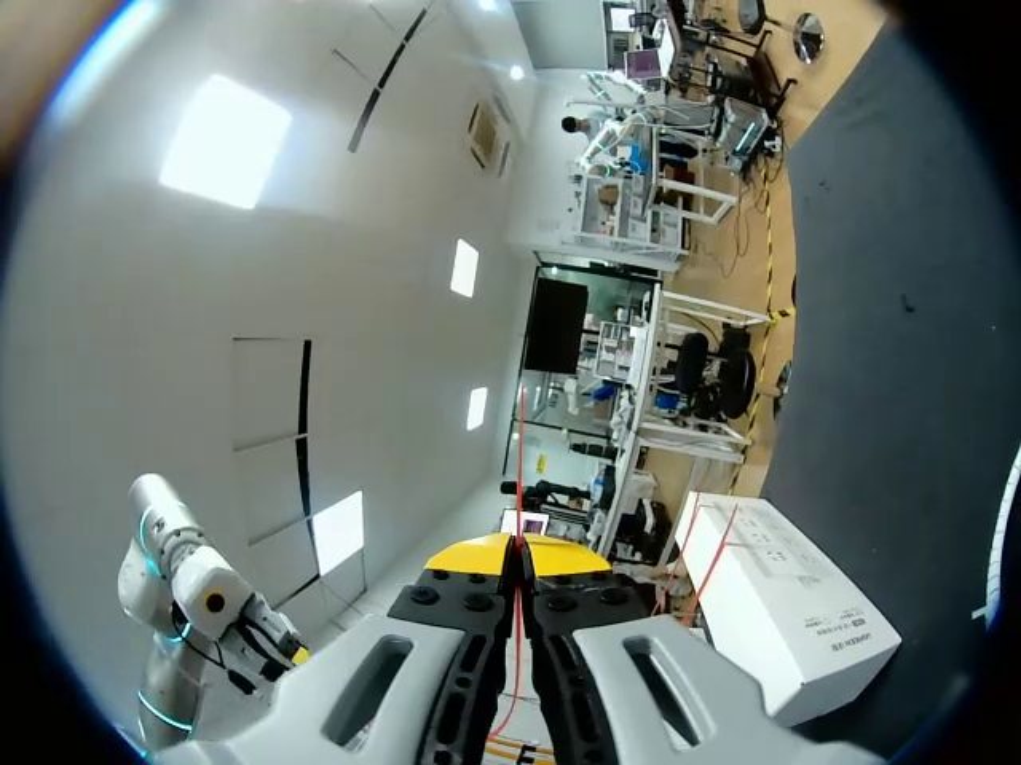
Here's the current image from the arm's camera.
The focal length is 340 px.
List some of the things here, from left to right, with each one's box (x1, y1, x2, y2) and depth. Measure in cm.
black monitor: [523, 279, 587, 375], 215.2 cm
white workbench: [595, 285, 769, 558], 180.1 cm
black office chair: [673, 328, 756, 421], 214.5 cm

